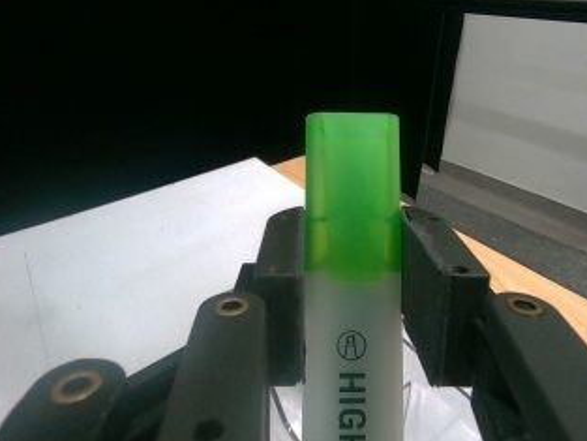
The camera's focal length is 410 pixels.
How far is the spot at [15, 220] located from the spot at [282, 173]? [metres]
0.524
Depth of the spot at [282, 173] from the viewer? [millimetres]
571
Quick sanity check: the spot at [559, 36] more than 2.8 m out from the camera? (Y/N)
N
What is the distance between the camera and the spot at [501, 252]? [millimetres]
1422
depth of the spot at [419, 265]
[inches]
3.3
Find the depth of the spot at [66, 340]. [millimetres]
323
